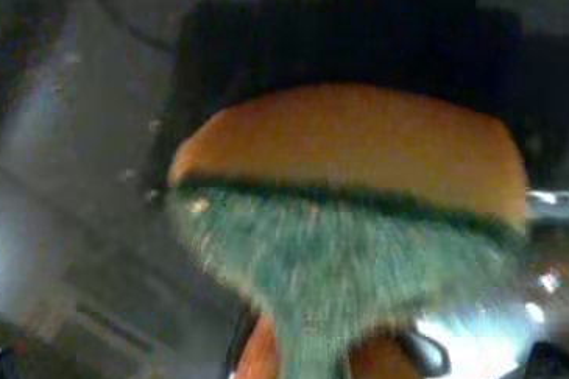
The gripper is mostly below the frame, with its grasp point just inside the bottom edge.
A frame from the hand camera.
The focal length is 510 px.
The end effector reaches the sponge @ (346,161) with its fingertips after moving 11 millimetres right, 44 millimetres up and 3 millimetres back.
